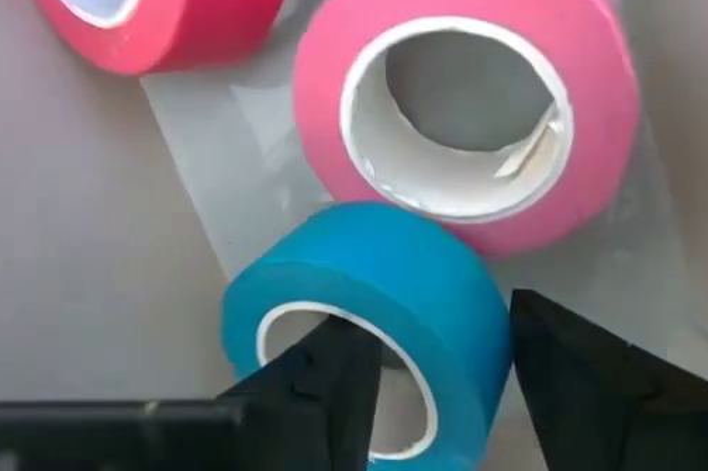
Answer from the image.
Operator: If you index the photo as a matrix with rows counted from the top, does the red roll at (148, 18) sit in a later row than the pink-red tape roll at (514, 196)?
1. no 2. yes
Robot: 1.
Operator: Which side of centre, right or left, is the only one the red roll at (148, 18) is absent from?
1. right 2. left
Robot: 1.
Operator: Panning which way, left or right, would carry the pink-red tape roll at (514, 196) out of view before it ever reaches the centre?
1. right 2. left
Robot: 2.
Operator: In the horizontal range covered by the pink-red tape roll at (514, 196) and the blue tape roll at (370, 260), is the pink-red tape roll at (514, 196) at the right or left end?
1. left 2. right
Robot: 2.
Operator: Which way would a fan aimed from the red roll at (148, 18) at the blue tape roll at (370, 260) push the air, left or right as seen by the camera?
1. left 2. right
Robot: 2.
